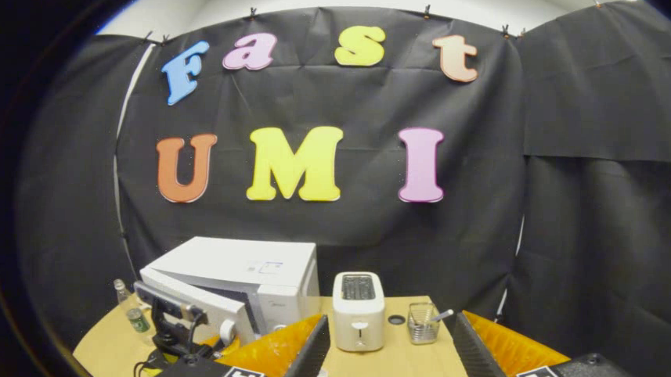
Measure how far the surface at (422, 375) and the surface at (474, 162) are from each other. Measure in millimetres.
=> 820
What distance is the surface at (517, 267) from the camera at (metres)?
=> 0.756
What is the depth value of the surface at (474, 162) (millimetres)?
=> 837
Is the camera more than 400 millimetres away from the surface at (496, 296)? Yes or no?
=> yes
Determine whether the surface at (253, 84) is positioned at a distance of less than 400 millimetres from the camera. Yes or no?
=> no
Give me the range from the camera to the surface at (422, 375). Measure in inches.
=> 14.9
